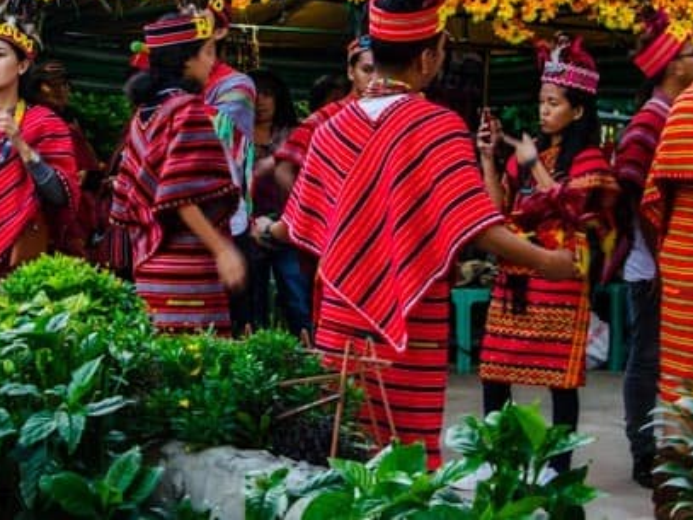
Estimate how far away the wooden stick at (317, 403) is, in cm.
385.2
